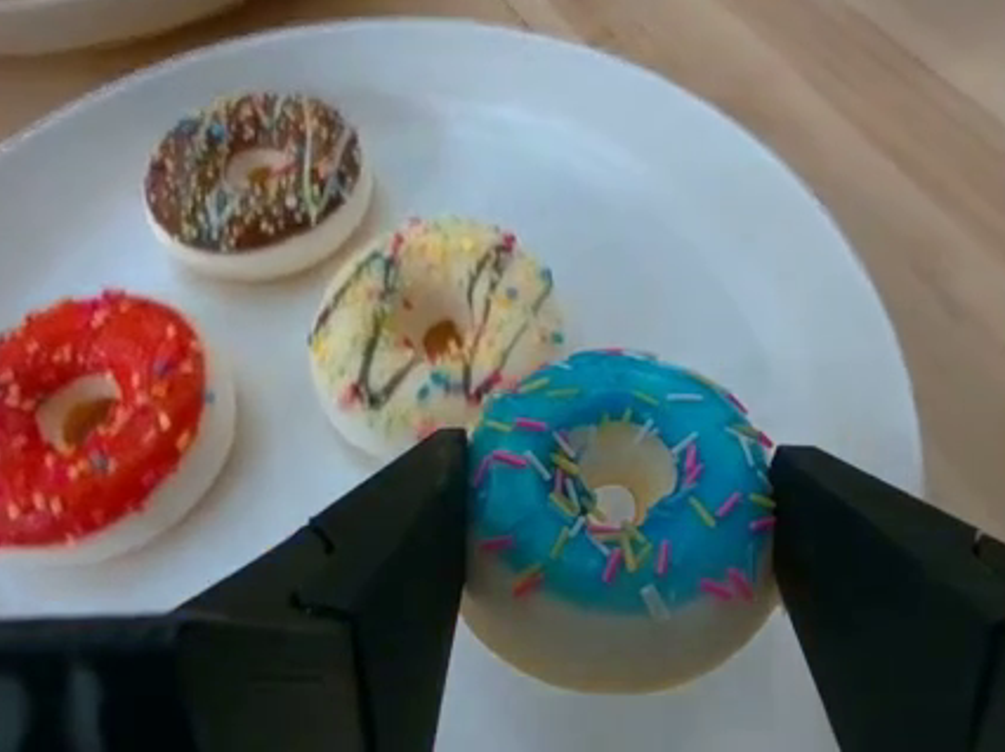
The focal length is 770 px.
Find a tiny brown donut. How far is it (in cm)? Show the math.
Position in the image: (258, 173)
Edges: (149, 216), (363, 156)
Size in pixels = √((363 - 149)² + (216 - 156)²) = 222 px
Real size ≈ 4.6 cm
Depth = focal length × real size / size in pixels = 770 × 4.6 / 222 = 16.0 cm
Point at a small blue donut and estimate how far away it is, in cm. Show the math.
Position in the image: (652, 566)
Edges: (473, 484), (767, 484)
Size in pixels = 767 - 473 = 294 px
Real size ≈ 3.9 cm
Depth = focal length × real size / size in pixels = 770 × 3.9 / 294 = 10.2 cm
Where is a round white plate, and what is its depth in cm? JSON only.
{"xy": [527, 135], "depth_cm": 17.4}
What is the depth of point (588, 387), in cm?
11.0
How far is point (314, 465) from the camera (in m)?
0.141
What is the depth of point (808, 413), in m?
0.131
